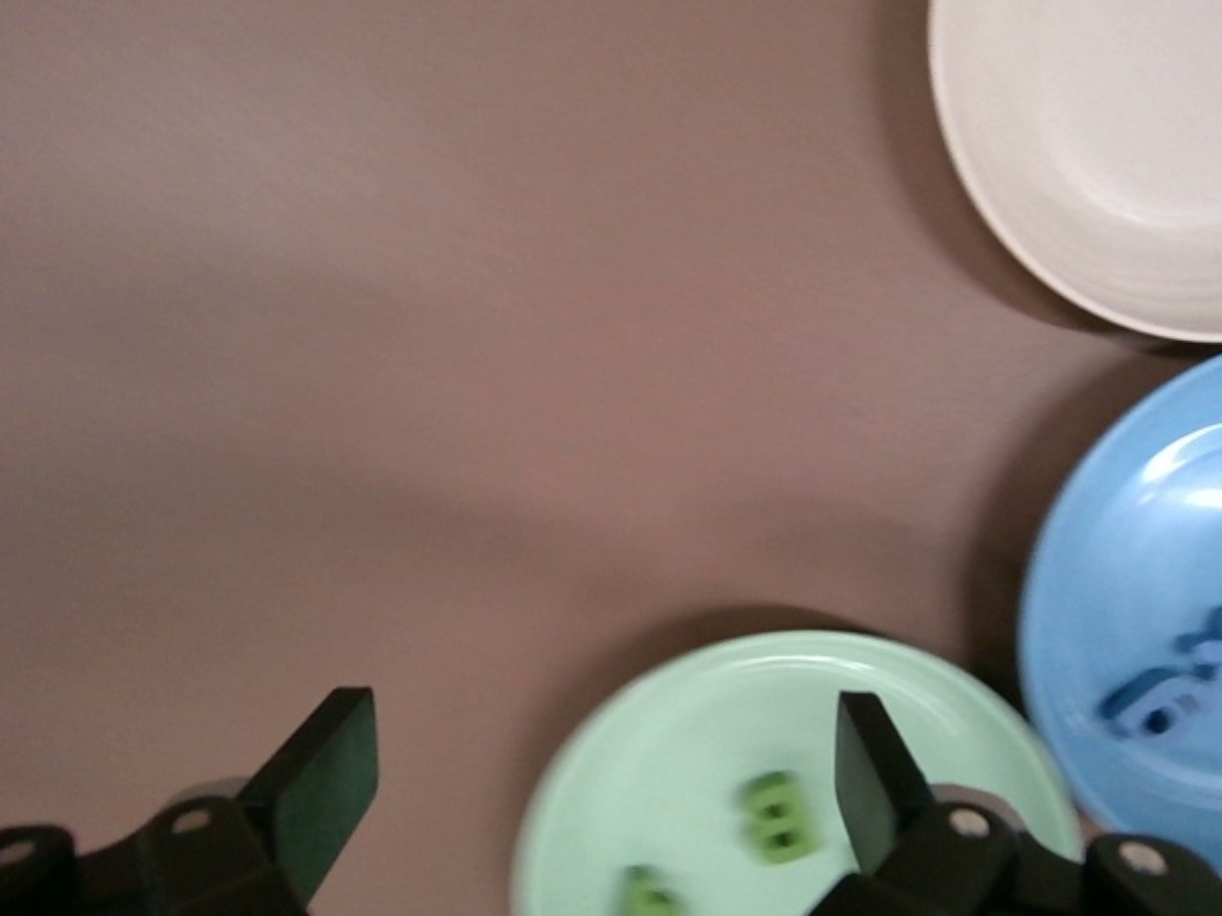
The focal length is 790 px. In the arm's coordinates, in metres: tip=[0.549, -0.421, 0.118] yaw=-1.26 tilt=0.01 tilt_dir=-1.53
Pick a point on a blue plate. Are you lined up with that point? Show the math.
Blue plate: pixel (1160, 606)
Spot straight below the gripper: (623, 575)
Error right in the image ≈ 0.197 m
Error up in the image ≈ -0.014 m
Image right, in the arm's axes = (cos(yaw), sin(yaw)) = (cos(-1.26), sin(-1.26)) = (0.306, -0.952)
Image up, in the arm's axes = (-sin(yaw), cos(yaw)) = (0.952, 0.306)
Move = error right * image right + error up * image up = 0.197 * (0.306, -0.952) + (-0.014) * (0.952, 0.306) = (0.047, -0.192) m
Goal = tip + move = (0.549, -0.421) + (0.047, -0.192) = (0.596, -0.613) m
Length of the move = sqrt(0.047^2 + (-0.192)^2) = 0.198 m
Lined up (within 0.02 m)? 0.198 >= 0.02, so no
